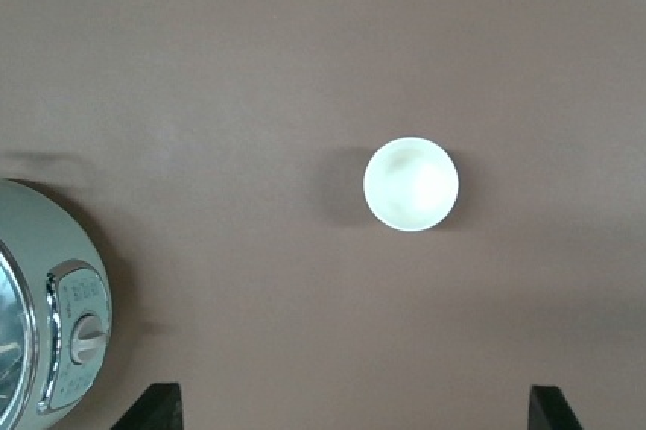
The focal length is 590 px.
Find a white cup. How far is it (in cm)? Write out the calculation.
Pixel: (409, 177)
Endpoints: (377, 217), (443, 151)
Size in pixels = √((443 − 377)² + (217 − 151)²) = 93 px
Actual size ≈ 8.1 cm
Depth = focal length × actual size ÷ size in pixels = 590 × 8.1 ÷ 93 = 51.4 cm
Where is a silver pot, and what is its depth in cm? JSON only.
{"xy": [38, 278], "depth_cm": 44.8}
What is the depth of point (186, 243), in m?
0.565
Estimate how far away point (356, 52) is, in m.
0.563
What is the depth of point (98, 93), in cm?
56.3
